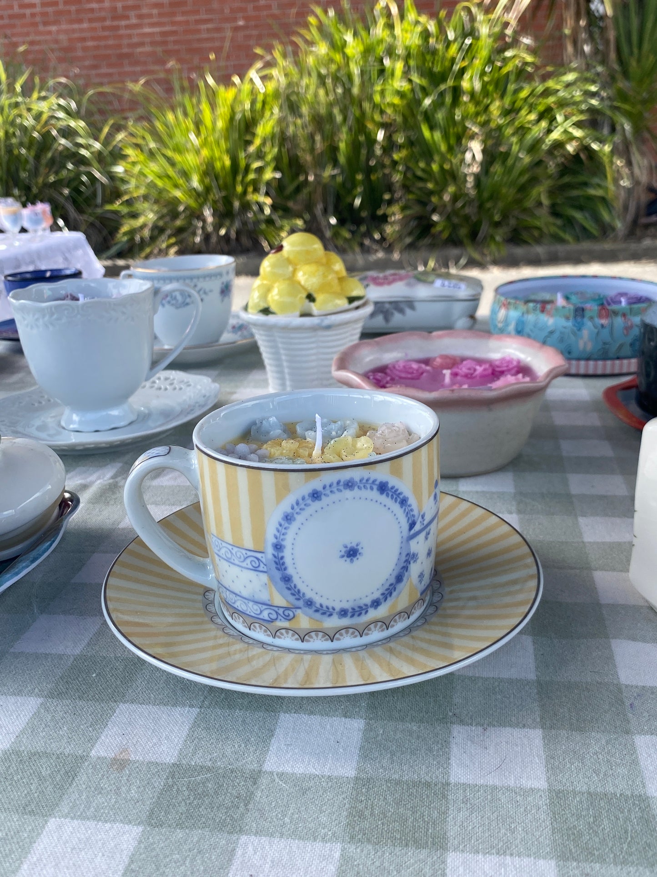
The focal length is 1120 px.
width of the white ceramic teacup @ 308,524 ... 10.4 cm.
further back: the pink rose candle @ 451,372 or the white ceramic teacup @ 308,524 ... The pink rose candle.
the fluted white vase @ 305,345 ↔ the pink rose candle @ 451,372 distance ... 12.7 cm.
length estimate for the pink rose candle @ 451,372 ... 10.1 cm.
